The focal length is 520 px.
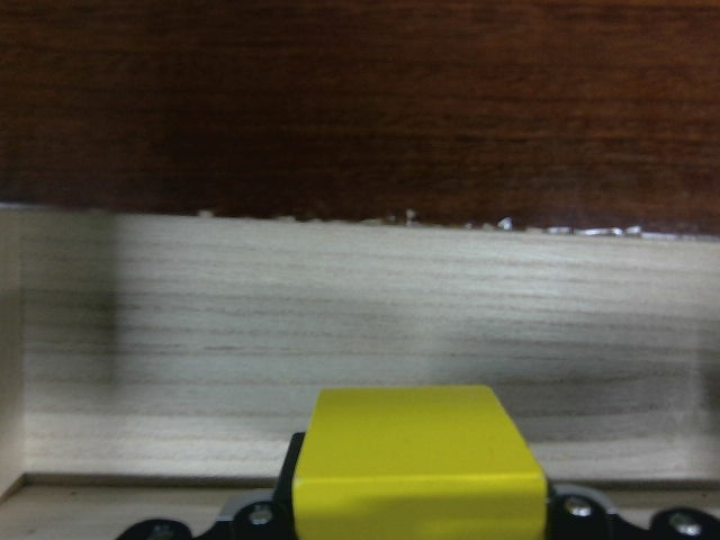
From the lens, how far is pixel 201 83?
0.383 feet

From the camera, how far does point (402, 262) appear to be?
0.209m

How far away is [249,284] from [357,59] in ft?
0.367

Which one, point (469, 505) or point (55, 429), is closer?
point (469, 505)

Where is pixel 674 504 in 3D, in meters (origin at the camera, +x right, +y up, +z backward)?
(0.129, -0.096, -0.215)

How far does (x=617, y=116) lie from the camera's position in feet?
0.398

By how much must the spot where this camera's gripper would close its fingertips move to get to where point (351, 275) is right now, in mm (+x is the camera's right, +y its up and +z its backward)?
(-17, 56, -48)

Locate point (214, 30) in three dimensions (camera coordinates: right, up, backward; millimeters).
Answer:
(-33, 54, -117)

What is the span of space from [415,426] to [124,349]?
13.2 centimetres

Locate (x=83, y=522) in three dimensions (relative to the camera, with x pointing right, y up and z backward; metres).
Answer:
(-0.100, -0.089, -0.185)

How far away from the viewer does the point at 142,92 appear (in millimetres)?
116

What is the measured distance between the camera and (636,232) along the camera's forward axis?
122 mm

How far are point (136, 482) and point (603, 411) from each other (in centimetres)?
19.3

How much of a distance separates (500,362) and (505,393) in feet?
0.043

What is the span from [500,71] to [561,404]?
0.150 meters

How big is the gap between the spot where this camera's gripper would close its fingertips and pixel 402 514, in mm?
54

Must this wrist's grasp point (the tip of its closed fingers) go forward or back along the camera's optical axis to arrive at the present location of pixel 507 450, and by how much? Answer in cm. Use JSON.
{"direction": "back", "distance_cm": 4.3}

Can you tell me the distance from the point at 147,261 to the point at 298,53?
12.0 centimetres

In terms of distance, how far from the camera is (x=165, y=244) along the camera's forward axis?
20.4cm

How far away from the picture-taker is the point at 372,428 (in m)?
0.129

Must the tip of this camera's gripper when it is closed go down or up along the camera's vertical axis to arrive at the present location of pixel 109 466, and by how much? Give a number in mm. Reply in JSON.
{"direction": "down", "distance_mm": 20}

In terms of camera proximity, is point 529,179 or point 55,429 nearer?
point 529,179

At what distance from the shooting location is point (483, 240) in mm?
209

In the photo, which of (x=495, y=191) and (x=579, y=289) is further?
(x=579, y=289)

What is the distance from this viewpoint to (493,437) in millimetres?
123
